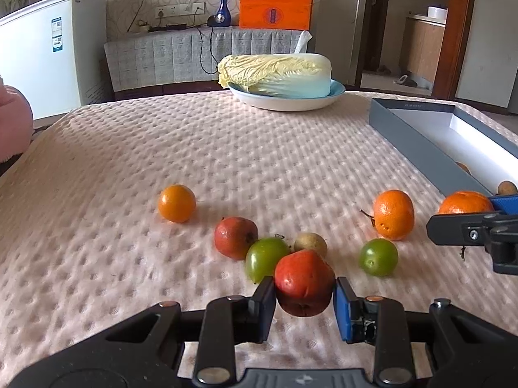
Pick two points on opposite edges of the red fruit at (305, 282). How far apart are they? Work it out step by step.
Actual span ≈ 3.3 cm
Edge pixels: (298, 251), (313, 316)
Span in pixels = √((313 − 298)² + (316 − 251)²) = 67 px
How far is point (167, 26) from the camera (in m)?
1.639
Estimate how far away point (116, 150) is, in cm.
33.0
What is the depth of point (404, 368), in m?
0.062
